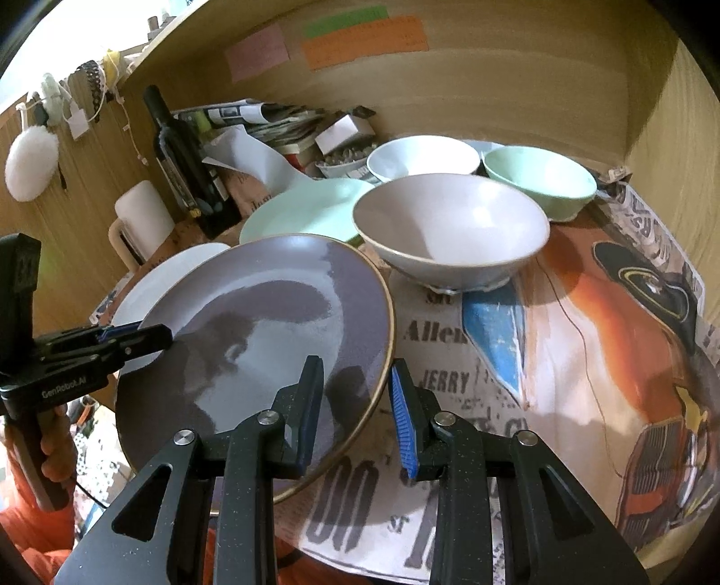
Operator: Distance of the spot at x=222, y=346 from the lens, in m?
Robot: About 0.172 metres.
Operator: Distance of the spot at x=363, y=99 from the lens, in m?
Robot: About 0.370 metres.
Operator: Distance of the spot at x=206, y=365 from the lens, in m?
Robot: About 0.163 metres.
Operator: Distance of the spot at x=192, y=510 from the lens, in m?
Robot: About 0.046 metres.
Operator: Distance of the spot at x=119, y=251 from the lens, in m?
Robot: About 0.320 metres.
Operator: Distance of the spot at x=254, y=396 from the lens, in m?
Robot: About 0.140 metres.
